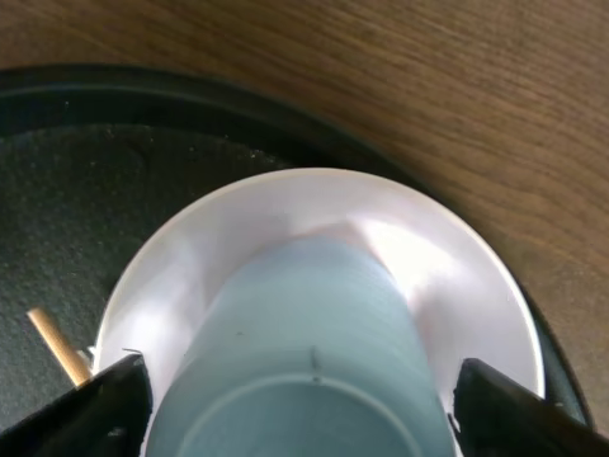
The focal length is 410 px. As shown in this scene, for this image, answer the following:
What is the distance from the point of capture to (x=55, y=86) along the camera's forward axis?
148 millimetres

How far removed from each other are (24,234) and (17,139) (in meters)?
0.04

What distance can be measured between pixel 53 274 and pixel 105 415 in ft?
0.35

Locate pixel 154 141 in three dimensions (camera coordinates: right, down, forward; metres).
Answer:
(-0.057, -0.033, 0.154)

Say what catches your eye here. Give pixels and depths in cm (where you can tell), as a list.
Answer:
- white bowl (204, 241): 12.0 cm
- light blue cup (306, 343)

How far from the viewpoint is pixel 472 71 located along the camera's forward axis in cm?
15.8

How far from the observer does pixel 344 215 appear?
0.12 metres

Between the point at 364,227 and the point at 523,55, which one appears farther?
the point at 523,55

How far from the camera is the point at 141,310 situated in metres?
0.12

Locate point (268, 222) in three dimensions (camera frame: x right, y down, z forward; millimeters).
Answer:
(-11, -2, 121)

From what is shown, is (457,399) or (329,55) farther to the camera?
(329,55)

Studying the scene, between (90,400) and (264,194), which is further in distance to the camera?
(264,194)

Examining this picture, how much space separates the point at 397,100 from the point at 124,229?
116mm

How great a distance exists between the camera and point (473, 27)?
157mm

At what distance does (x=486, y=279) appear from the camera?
0.394 ft

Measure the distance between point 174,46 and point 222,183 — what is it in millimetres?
57

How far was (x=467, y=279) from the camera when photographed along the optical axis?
0.12 meters

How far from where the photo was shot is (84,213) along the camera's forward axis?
0.513ft
